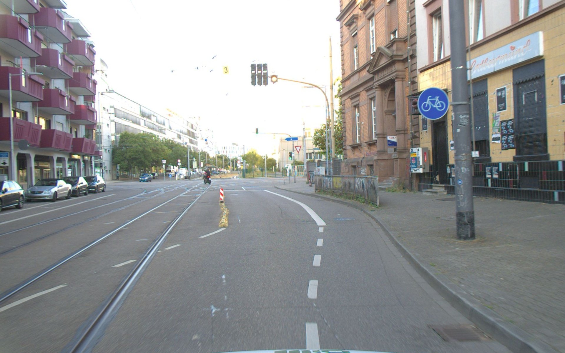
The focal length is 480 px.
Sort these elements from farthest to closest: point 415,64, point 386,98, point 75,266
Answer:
1. point 386,98
2. point 415,64
3. point 75,266

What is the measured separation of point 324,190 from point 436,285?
2069 cm

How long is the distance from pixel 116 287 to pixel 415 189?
16809 mm

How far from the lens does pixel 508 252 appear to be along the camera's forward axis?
7766 mm

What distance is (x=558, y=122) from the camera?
1291 cm

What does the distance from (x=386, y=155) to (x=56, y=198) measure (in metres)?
21.3

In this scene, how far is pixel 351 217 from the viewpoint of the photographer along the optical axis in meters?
15.4

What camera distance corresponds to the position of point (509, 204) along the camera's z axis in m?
13.9

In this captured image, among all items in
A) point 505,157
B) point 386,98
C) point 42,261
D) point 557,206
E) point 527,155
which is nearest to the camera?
point 42,261

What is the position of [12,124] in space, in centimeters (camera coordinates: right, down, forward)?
(-1549, -265, 2683)

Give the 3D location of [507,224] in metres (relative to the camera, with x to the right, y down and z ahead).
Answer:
(4.93, 1.09, 10.62)

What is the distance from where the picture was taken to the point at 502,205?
1376cm

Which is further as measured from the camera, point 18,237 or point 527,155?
point 527,155

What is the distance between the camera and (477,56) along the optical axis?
16.6 metres

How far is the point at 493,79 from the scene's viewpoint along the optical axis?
15674mm

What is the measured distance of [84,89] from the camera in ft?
139

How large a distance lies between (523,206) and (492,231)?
3.95m

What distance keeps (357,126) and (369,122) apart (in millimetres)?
2899

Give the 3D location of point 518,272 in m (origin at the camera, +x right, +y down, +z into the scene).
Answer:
(3.16, 1.28, 6.50)

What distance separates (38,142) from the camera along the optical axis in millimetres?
31284

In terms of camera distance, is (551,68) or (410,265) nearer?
(410,265)

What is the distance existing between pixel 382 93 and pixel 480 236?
53.9 feet

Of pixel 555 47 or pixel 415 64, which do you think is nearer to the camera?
pixel 555 47
